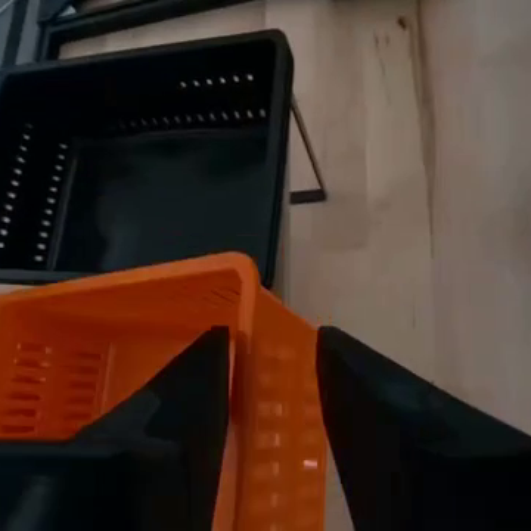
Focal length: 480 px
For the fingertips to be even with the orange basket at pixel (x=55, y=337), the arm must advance 0.106m.
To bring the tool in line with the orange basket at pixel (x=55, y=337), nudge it left.
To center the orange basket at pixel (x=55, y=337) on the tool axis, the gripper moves 0.098m left and 0.052m down.
